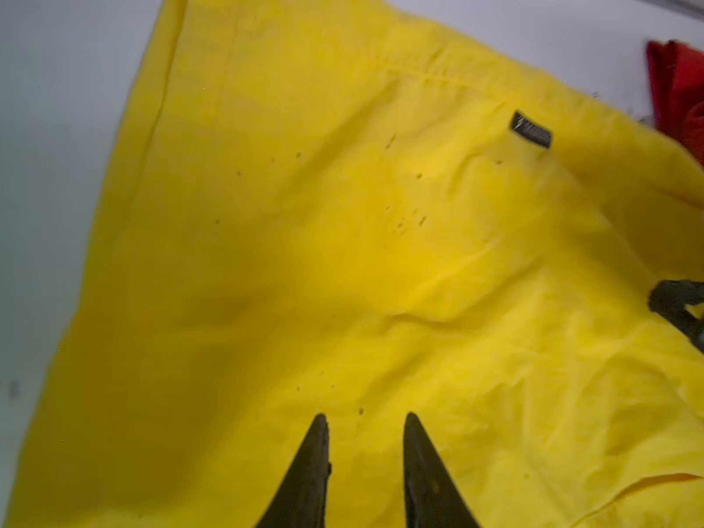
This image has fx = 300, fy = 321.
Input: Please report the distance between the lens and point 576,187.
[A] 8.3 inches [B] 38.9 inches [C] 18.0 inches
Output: [A]
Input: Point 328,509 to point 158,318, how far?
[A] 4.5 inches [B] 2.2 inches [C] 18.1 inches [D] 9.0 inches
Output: [A]
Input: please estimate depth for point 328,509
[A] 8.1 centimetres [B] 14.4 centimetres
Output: [B]
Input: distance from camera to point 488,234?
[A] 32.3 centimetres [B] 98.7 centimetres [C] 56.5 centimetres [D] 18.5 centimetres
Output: [D]
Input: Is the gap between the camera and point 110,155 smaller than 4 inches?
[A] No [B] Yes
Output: [A]
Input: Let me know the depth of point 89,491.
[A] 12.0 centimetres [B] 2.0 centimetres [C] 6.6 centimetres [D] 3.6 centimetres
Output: [A]
